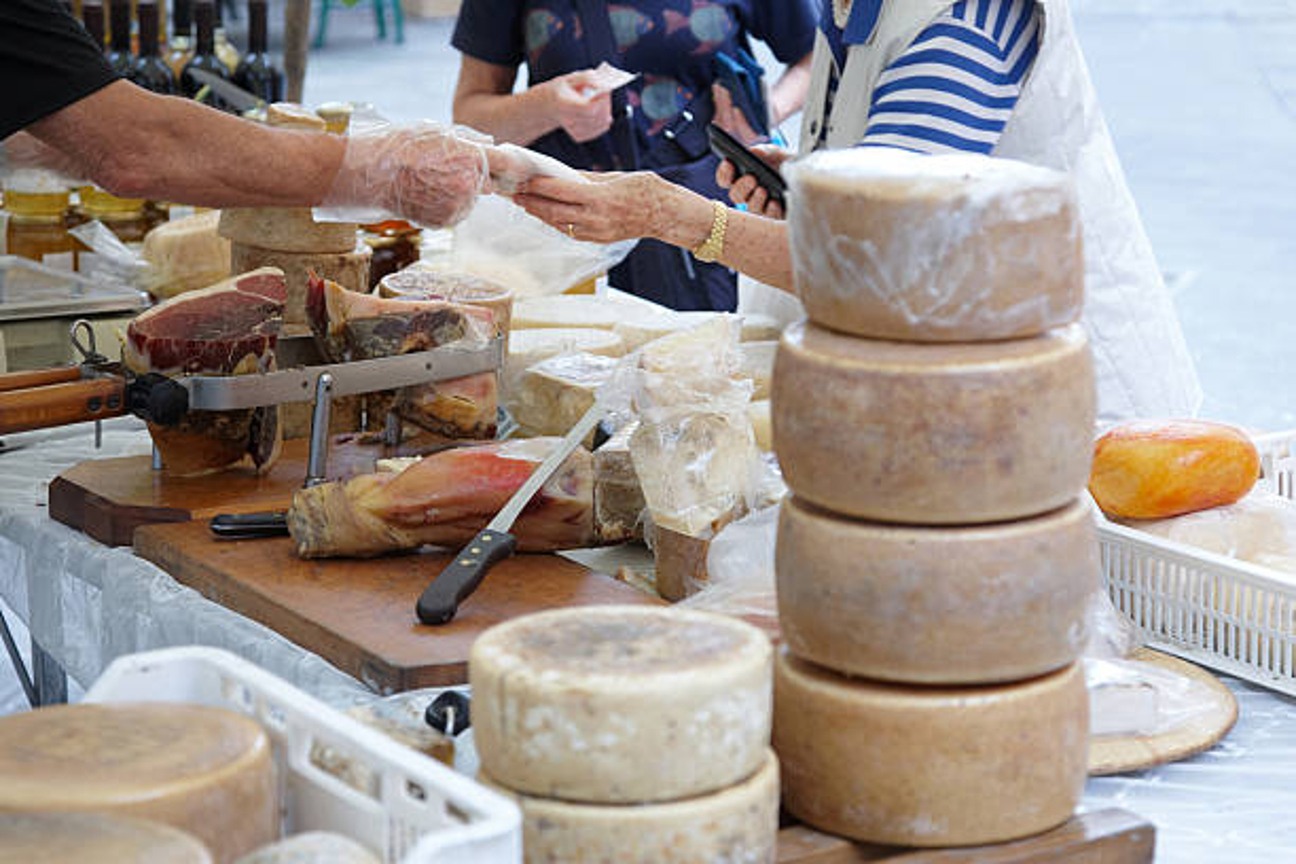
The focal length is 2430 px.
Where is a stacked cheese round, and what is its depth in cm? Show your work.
Pixel: (930, 498)
Endpoints: (930, 841), (937, 162)
Size in pixels = sqrt((937 - 930)^2 + (841 - 162)^2) = 679 px
Physical size ≈ 44.9 cm
Depth = focal length * physical size / size in pixels = 2430 * 44.9 / 679 = 160.7 cm
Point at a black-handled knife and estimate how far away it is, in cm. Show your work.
Pixel: (496, 534)
Endpoints: (424, 623), (600, 405)
Size in pixels = sqrt((600 - 424)^2 + (623 - 405)^2) = 280 px
Physical size ≈ 23.7 cm
Depth = focal length * physical size / size in pixels = 2430 * 23.7 / 280 = 205.7 cm
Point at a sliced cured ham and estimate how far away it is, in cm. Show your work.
Pixel: (447, 502)
Endpoints: (289, 522), (591, 488)
Size in pixels = sqrt((591 - 289)^2 + (522 - 488)^2) = 304 px
Physical size ≈ 27.4 cm
Depth = focal length * physical size / size in pixels = 2430 * 27.4 / 304 = 219.0 cm
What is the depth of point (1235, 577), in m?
2.033
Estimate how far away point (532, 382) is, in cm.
256.7
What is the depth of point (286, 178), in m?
2.496
